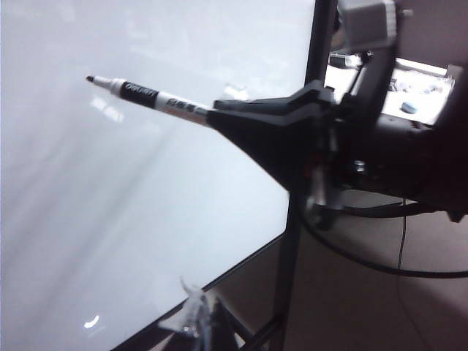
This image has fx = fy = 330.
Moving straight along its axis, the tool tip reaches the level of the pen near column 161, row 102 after 0.171 m.
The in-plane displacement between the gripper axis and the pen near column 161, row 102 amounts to 0.049 m left and 0.010 m up.
